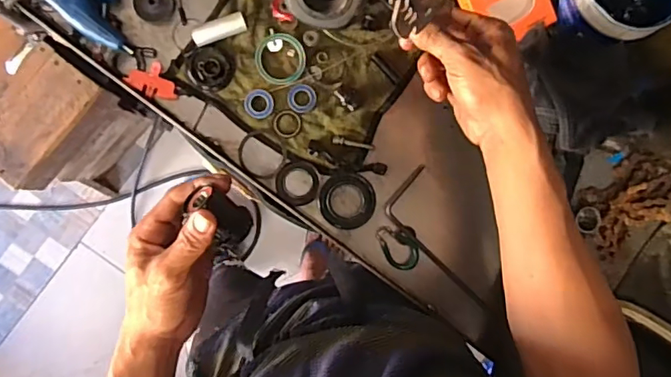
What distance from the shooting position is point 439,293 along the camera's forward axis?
0.57 m

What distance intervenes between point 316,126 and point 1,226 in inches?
46.17

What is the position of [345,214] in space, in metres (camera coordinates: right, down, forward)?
(0.011, 0.028, 0.561)

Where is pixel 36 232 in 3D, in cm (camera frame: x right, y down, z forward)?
(-77.9, 11.5, 136.4)

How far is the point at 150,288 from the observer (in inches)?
15.96

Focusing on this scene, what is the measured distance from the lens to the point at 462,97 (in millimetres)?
431

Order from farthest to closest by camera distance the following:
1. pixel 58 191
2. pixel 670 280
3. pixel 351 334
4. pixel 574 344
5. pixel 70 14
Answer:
pixel 58 191 → pixel 670 280 → pixel 70 14 → pixel 351 334 → pixel 574 344

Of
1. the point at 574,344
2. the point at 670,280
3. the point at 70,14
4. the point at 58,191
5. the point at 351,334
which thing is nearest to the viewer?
the point at 574,344

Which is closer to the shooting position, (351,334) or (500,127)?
(500,127)

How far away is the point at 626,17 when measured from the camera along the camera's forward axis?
0.54m

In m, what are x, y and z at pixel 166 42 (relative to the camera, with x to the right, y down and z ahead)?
(-0.177, -0.153, 0.550)

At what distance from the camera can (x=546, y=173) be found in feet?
1.36

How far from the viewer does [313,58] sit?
0.56 m

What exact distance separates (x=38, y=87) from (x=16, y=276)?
63.3cm

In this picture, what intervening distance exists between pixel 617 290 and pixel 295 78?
0.44 metres

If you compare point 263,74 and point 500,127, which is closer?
point 500,127

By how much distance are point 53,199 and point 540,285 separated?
128.6 cm

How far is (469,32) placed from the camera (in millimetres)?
448

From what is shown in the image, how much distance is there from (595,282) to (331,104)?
309 millimetres

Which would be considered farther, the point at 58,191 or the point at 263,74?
the point at 58,191

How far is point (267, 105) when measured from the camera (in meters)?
0.55

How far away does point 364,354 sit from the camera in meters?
0.42

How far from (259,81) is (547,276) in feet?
1.13
